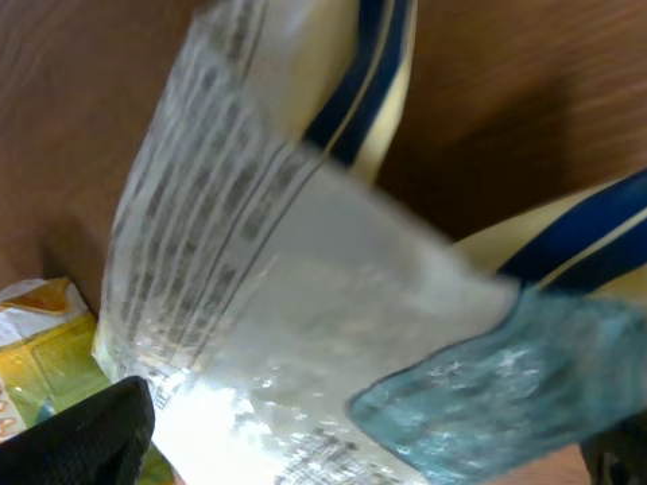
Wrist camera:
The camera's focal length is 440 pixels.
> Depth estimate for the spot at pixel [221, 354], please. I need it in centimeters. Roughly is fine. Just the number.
10
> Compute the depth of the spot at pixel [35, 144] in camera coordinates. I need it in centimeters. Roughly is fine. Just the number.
22
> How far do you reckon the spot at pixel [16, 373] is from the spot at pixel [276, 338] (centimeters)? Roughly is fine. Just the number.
19
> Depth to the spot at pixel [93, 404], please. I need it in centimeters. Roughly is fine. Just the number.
8
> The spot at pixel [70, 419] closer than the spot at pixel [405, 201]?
yes
